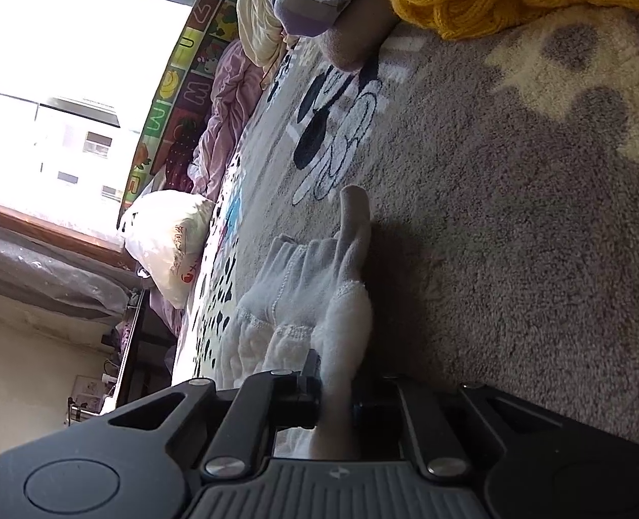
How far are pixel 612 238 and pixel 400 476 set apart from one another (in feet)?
0.228

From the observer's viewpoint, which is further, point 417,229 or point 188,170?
point 188,170

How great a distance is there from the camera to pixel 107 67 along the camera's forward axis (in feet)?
4.530

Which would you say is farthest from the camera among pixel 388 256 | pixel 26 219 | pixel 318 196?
pixel 26 219

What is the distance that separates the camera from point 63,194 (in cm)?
162.5

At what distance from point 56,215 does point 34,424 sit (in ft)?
3.754

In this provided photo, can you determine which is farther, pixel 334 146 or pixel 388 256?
pixel 334 146

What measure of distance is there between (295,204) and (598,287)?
0.270 meters

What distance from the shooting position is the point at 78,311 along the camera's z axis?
5.871 feet

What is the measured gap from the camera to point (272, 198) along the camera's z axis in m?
0.403

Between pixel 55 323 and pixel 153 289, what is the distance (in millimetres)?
1114

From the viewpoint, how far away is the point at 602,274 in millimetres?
69

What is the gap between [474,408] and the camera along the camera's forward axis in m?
0.070

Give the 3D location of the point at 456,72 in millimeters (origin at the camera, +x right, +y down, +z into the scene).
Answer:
(62, -87, 150)

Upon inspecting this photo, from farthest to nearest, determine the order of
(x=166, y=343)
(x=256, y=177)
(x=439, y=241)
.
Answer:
1. (x=166, y=343)
2. (x=256, y=177)
3. (x=439, y=241)

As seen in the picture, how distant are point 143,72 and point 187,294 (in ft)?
3.539

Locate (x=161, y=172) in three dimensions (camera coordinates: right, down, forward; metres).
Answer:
(-0.667, -0.365, 1.462)

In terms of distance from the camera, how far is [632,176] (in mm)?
65

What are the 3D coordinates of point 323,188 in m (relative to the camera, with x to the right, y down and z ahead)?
(0.003, -0.051, 0.267)

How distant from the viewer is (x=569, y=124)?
8.6cm

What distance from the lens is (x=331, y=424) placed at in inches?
3.85

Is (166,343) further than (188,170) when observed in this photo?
Yes
